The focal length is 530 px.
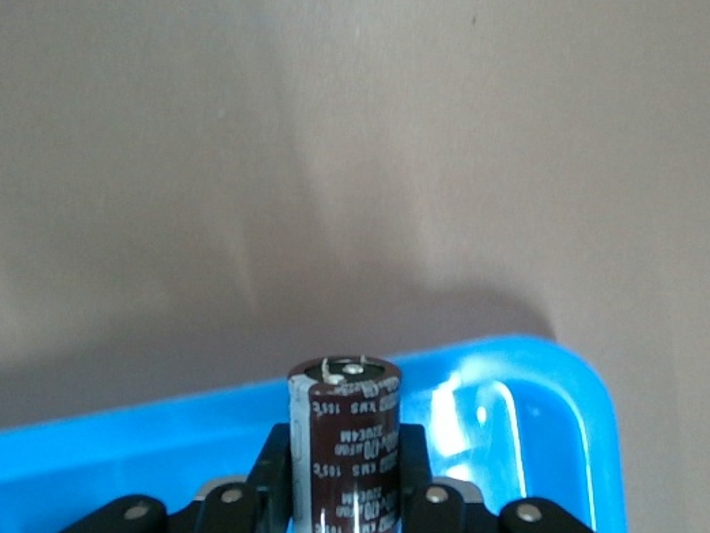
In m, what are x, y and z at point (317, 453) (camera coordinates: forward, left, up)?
(0.129, 0.009, -0.046)

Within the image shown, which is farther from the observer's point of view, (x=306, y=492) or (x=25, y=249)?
(x=25, y=249)

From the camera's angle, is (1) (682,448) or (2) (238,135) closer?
(2) (238,135)

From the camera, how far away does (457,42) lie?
177 mm

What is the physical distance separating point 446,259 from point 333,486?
8.9cm

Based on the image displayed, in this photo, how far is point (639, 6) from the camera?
17.8cm

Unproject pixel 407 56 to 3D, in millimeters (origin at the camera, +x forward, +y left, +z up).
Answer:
(177, -18, 70)

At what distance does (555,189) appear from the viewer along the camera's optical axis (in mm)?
185

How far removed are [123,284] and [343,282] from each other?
75 mm

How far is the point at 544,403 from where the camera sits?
0.175 metres

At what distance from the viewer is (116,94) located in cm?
17.4

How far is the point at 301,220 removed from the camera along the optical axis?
183 mm

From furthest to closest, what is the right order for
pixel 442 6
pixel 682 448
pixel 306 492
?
pixel 682 448 → pixel 442 6 → pixel 306 492

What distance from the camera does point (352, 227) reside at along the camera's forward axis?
18.4cm

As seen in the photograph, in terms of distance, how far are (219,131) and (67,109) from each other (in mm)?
49

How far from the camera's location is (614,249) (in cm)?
18.9

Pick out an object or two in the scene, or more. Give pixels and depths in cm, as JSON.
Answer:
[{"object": "electrolytic capacitor", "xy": [346, 460], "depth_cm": 12.8}]

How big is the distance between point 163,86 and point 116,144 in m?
0.025
